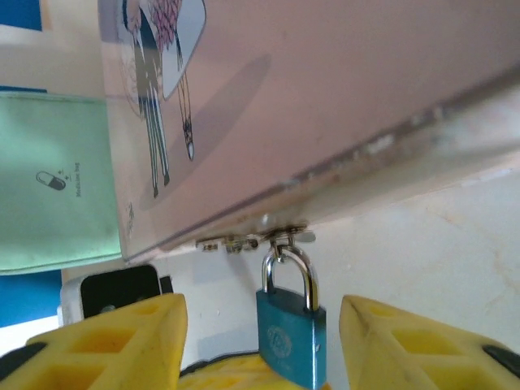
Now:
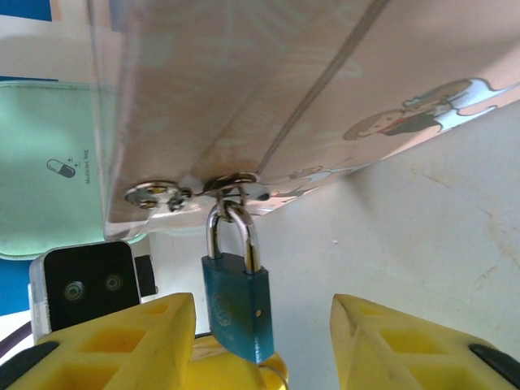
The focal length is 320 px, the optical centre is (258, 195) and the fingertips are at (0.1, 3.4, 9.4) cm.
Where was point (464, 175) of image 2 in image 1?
[474, 218]
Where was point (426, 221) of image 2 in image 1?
[439, 254]
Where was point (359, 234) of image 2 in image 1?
[374, 262]
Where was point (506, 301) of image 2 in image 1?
[511, 325]
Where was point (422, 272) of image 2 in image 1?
[433, 298]
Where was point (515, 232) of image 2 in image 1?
[517, 269]
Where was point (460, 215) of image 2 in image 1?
[470, 252]
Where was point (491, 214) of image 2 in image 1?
[497, 253]
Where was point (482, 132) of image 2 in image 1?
[490, 187]
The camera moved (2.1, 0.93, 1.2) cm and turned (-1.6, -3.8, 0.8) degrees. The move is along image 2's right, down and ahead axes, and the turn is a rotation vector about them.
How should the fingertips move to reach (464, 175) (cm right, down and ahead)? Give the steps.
Same point in image 1: (474, 218)
Lens distortion: small
Without the rotation = (474, 218) rotated by (1.6, 3.8, -0.8) degrees = (506, 207)
Disparity in x = 506 - 464 = 42 px
Pixels from centre = 506 - 258 = 248 px
Depth = (focal length * move right - pixels from centre * move ahead) / disparity = (320 * 2.1 - 248 * 1.2) / 42 = (672 - 297.6) / 42 = 374.4 / 42 = 8.9 cm
Right of the camera = (x - centre x) * depth / focal length = (464 - 258) * 8.9 / 320 = 5.7 cm
Down from the camera = (y - centre y) * depth / focal length = (175 - 195) * 8.9 / 320 = -0.6 cm
From the fingertips = (right, down, depth) - fingertips = (5.7, -0.6, 8.9) - (0.1, 3.4, 9.4) = (5.6, -4.0, -0.5) cm
Between the fingers? no
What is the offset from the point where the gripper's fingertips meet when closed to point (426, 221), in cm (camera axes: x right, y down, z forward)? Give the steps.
Same point in image 1: (439, 254)
Lens distortion: small
Without the rotation = (439, 254) rotated by (1.6, 3.8, -0.8) degrees = (468, 244)
Disparity in x = 468 - 426 = 42 px
Pixels from centre = 468 - 258 = 210 px
Depth = (focal length * move right - pixels from centre * move ahead) / disparity = (320 * 2.1 - 210 * 1.2) / 42 = (672 - 252) / 42 = 420 / 42 = 10.0 cm
Right of the camera = (x - centre x) * depth / focal length = (426 - 258) * 10.0 / 320 = 5.2 cm
Down from the camera = (y - centre y) * depth / focal length = (221 - 195) * 10.0 / 320 = 0.8 cm
From the fingertips = (right, down, depth) - fingertips = (5.2, 0.8, 10.0) - (0.1, 3.4, 9.4) = (5.1, -2.6, 0.6) cm
Between the fingers? no
